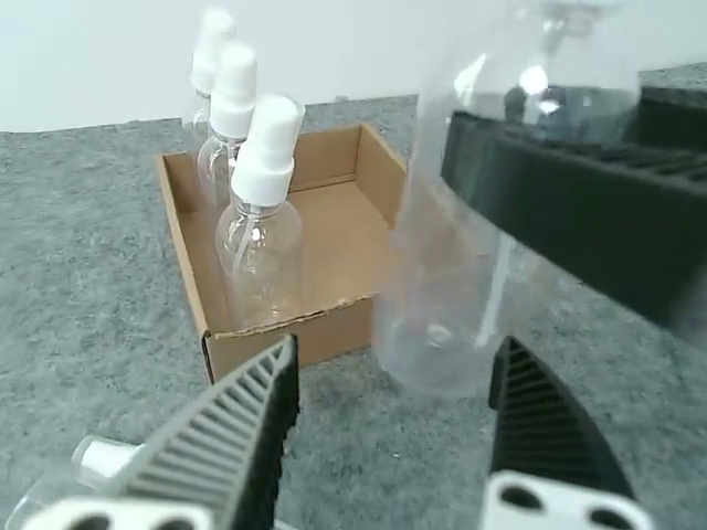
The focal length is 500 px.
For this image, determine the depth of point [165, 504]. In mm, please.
77 millimeters.
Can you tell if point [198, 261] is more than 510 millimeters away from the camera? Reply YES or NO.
NO.
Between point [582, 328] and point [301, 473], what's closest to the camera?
Point [301, 473].
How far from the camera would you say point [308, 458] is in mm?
253 millimeters.
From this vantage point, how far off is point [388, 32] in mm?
543 millimeters.
